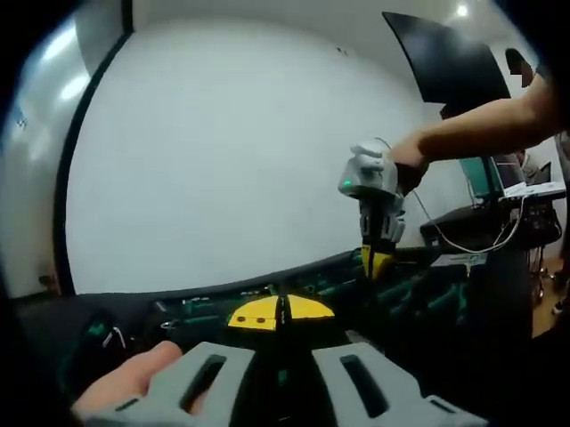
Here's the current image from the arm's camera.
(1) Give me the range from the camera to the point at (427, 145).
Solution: About 222 millimeters.
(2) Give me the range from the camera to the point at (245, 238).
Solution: About 625 millimeters.
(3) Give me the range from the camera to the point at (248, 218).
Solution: About 640 millimeters.
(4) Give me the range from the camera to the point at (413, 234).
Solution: About 1047 millimeters.
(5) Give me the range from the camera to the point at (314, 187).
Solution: About 760 millimeters.
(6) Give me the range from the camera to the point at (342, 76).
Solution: About 964 millimeters.
